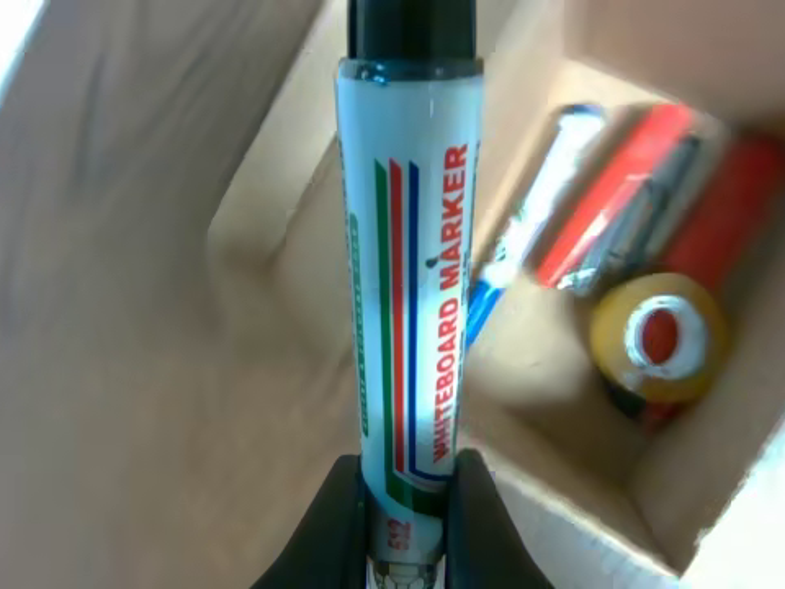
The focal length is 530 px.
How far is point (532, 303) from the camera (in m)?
0.278
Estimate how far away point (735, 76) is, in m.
0.222
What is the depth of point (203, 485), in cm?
33.0
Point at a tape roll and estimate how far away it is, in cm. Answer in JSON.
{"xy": [658, 321], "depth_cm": 23.5}
